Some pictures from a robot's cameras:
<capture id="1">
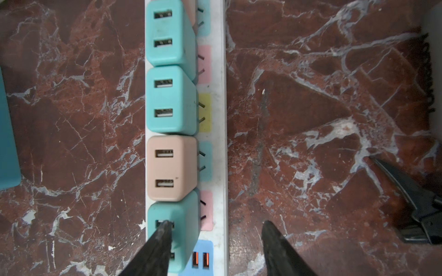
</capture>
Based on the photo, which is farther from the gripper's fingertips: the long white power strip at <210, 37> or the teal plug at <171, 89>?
the long white power strip
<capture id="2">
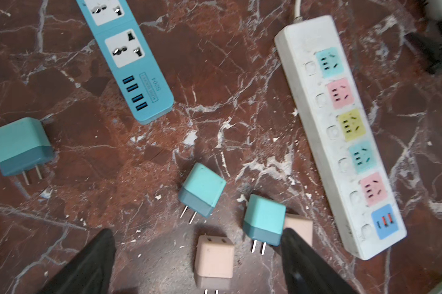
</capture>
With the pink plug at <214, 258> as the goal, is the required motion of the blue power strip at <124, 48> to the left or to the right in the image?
right
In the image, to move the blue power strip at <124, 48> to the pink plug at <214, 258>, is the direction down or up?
down
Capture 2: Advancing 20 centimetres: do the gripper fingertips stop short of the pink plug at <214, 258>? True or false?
false
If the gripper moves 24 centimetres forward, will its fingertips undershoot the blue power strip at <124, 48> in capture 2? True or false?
false
